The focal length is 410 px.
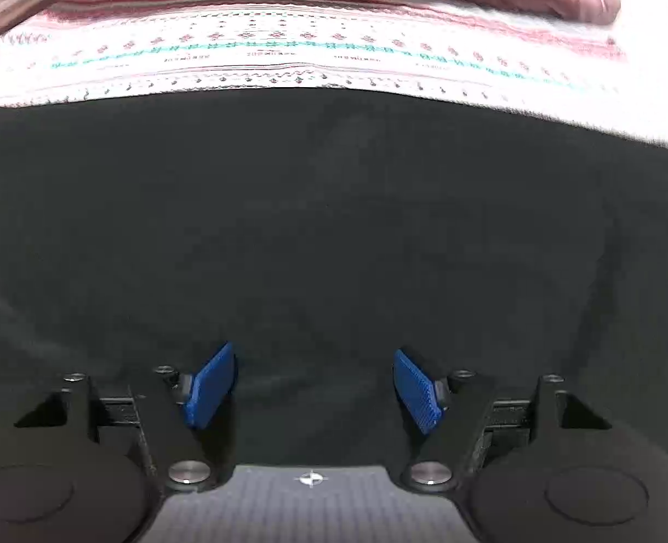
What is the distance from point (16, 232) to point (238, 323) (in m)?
0.127

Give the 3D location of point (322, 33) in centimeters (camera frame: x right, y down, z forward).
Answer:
(-0.8, -21.8, 32.9)

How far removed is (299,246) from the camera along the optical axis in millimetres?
179

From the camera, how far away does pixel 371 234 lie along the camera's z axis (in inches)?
7.44

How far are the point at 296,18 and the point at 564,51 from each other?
0.327m

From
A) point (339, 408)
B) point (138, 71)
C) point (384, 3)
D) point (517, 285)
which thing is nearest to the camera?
point (339, 408)

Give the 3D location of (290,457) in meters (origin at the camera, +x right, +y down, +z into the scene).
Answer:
(-0.015, 0.066, 0.134)

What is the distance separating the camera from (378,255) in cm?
18.4

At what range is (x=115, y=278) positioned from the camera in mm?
157

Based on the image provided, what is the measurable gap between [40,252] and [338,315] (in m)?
0.142

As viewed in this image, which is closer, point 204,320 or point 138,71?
point 204,320

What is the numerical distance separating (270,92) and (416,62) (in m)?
0.150

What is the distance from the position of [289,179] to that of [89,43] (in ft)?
0.990

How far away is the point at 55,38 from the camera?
1.013ft

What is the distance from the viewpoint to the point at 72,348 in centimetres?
13.8

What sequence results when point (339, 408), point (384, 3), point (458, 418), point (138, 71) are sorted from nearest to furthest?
1. point (458, 418)
2. point (339, 408)
3. point (138, 71)
4. point (384, 3)

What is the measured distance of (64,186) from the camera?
0.177 meters

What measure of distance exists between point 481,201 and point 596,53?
1.390 ft

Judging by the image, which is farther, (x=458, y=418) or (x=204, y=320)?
(x=204, y=320)

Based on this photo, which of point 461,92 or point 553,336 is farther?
point 461,92

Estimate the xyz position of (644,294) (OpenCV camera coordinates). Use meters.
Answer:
(0.190, 0.016, 0.195)

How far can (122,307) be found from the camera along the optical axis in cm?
15.2

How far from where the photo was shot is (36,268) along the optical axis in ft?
0.494
